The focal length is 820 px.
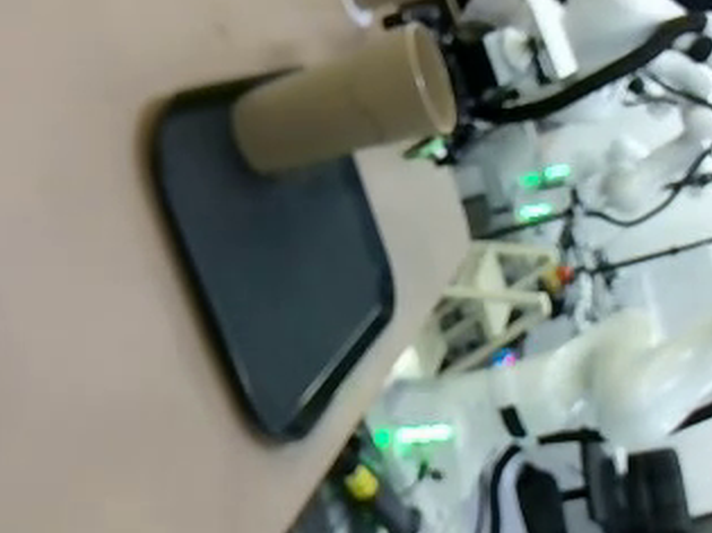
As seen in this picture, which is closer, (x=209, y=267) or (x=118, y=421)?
(x=118, y=421)

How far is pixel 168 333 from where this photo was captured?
1.658 ft

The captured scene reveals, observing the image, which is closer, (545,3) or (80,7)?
(80,7)

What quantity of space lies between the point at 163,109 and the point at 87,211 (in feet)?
0.364

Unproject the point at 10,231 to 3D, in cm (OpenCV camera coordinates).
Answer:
(-17.9, -1.8, 40.0)

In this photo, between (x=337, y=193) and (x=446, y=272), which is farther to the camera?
(x=446, y=272)

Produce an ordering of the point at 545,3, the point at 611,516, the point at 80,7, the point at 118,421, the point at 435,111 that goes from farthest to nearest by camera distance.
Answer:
1. the point at 611,516
2. the point at 545,3
3. the point at 435,111
4. the point at 80,7
5. the point at 118,421

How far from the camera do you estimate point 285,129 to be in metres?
0.614

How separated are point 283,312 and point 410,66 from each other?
21.5 cm

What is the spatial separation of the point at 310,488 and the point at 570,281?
2.193 metres

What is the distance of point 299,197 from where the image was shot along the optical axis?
0.719 metres

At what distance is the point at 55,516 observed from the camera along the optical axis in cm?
37.8

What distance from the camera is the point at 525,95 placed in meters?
0.765

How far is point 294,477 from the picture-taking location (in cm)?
60.0

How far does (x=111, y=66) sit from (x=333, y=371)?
323 mm

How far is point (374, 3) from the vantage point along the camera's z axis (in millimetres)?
979

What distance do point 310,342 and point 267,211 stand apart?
4.43 inches

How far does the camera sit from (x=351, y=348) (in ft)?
2.432

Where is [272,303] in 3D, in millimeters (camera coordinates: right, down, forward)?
(-65, 29, 632)

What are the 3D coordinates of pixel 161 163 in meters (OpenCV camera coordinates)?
(-0.127, -0.066, 0.524)

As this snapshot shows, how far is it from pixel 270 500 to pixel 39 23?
13.71 inches

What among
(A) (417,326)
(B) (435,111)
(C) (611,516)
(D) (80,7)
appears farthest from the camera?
(C) (611,516)

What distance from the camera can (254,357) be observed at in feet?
1.928
